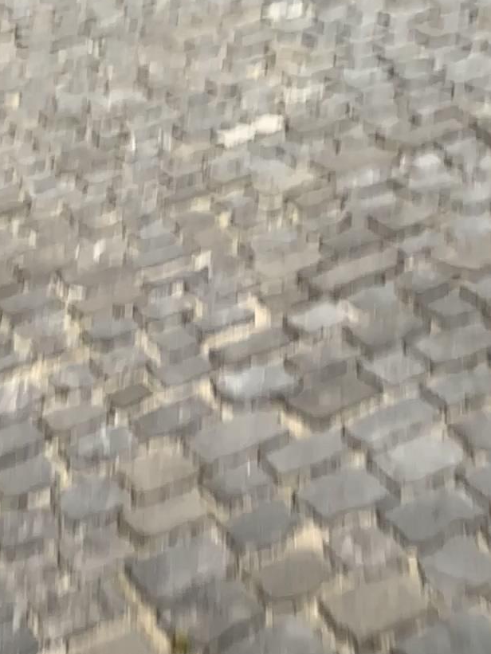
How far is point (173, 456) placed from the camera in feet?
7.60

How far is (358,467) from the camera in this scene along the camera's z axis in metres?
2.23

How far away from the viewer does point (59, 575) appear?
2062 mm

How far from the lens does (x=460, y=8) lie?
446cm

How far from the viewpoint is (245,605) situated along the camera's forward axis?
77.3 inches

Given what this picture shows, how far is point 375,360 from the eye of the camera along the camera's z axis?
2.52 m

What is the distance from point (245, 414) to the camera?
2.41 metres

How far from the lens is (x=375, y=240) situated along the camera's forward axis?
9.72 feet
